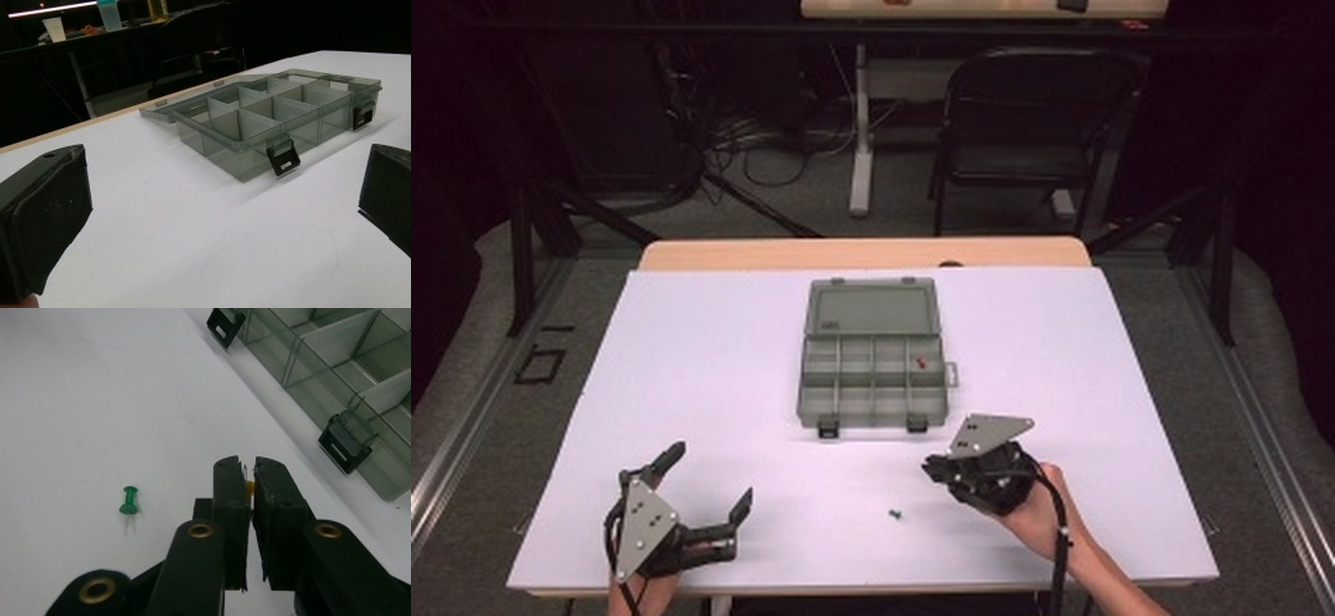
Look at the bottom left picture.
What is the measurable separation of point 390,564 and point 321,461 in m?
0.065

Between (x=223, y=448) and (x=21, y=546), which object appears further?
(x=223, y=448)

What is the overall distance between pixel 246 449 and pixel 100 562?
0.098 metres

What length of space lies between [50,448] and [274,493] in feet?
0.482

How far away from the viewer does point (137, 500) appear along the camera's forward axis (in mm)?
165

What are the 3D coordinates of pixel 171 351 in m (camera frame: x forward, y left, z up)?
(0.221, 0.024, 0.079)

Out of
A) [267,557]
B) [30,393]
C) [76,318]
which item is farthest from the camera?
[76,318]

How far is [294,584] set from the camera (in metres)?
0.078

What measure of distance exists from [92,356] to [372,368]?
0.638 ft

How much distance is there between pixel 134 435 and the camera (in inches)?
7.26

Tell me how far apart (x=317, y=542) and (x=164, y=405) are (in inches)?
5.86

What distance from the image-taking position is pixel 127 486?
162 millimetres

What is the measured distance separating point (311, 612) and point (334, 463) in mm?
126

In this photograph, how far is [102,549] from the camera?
0.497 ft

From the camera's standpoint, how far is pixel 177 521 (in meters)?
0.159

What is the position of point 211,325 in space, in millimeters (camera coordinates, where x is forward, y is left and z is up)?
(222, -4, 99)

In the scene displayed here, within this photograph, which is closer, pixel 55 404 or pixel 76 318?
pixel 55 404

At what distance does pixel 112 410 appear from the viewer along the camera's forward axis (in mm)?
194

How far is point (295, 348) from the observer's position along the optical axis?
0.566 feet

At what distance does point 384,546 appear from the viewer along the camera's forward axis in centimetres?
15.3

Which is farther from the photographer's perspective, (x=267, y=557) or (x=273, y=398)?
(x=273, y=398)

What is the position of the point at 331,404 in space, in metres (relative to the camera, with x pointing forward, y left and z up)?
(0.167, -0.070, 0.032)

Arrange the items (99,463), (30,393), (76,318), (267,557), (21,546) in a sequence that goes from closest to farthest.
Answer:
(267,557), (21,546), (99,463), (30,393), (76,318)
